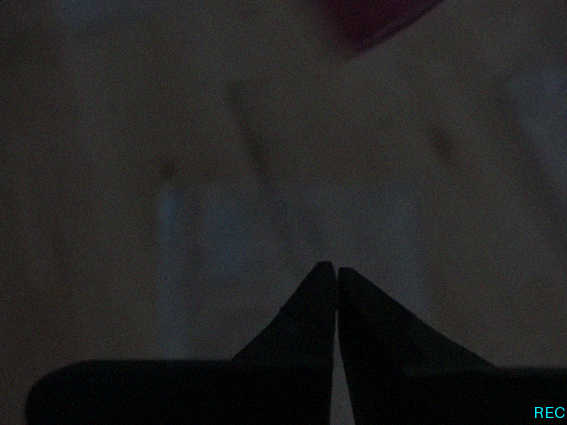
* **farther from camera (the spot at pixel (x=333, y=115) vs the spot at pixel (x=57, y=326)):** spot at pixel (x=333, y=115)
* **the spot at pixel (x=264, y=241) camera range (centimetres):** 23.0
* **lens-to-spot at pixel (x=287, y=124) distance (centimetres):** 25.8
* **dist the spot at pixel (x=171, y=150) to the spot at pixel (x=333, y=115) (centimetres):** 11.2
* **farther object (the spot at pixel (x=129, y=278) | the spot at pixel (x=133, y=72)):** spot at pixel (x=133, y=72)
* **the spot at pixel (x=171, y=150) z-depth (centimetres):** 24.1
